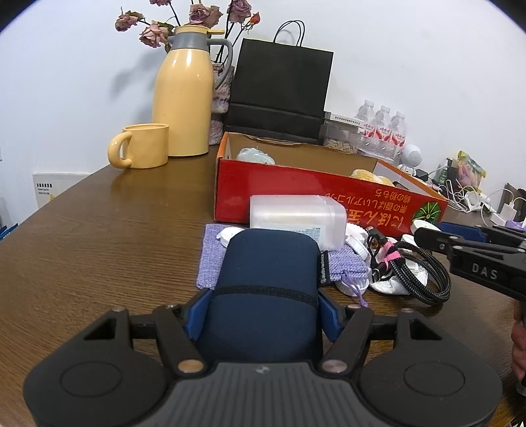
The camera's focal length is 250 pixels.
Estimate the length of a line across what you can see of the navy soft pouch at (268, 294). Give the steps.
Physical size ≈ 5.8 cm
Edge pixels: (212, 296), (317, 294)
Apparent size = √((317 − 212)² + (296 − 294)²) = 105 px
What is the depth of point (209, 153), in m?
0.546
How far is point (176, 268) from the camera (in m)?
0.193
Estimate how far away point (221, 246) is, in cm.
22.0
